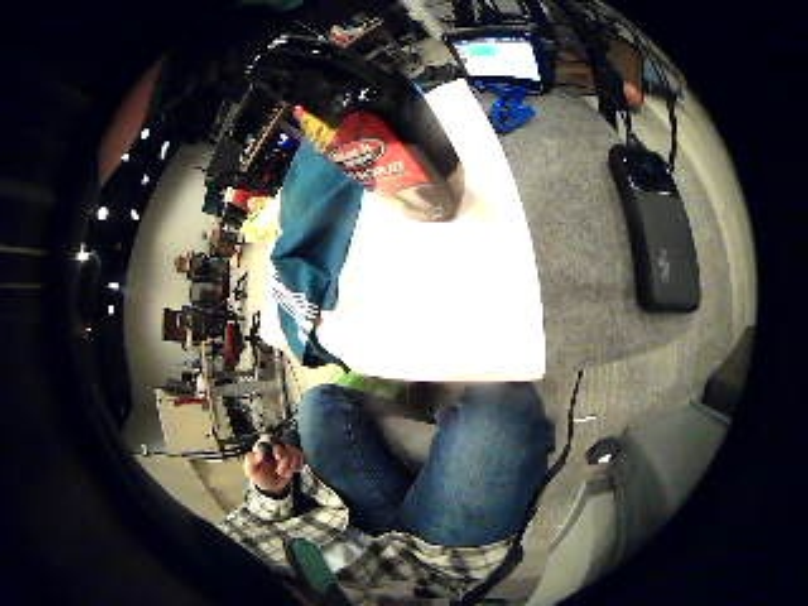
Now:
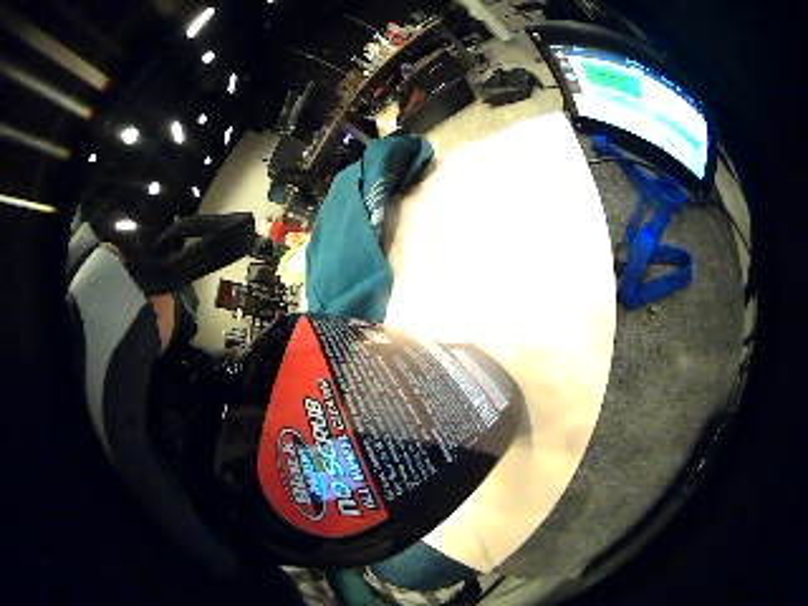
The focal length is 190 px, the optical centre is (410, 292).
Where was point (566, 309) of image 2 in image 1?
[469, 146]
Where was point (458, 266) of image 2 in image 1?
hidden
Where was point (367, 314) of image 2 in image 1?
[344, 205]
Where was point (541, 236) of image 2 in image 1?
[450, 128]
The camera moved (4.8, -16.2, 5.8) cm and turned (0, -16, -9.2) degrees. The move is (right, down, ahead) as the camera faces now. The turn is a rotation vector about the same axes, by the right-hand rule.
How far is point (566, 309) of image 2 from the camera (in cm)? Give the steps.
In image 1: (469, 146)
Lens distortion: too large to triangulate
Depth ≈ 9.2 cm
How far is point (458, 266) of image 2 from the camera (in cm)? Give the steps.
In image 1: hidden, so can't triangulate
Depth ≈ 16.0 cm
